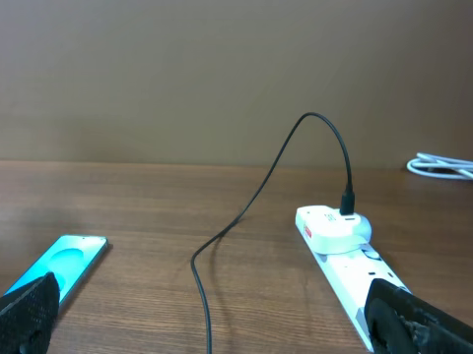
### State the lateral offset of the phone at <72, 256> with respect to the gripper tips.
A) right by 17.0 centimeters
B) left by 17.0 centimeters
B)

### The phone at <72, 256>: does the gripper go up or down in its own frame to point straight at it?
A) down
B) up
A)

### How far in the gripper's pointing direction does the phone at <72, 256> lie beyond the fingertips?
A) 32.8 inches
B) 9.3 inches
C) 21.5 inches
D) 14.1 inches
B)

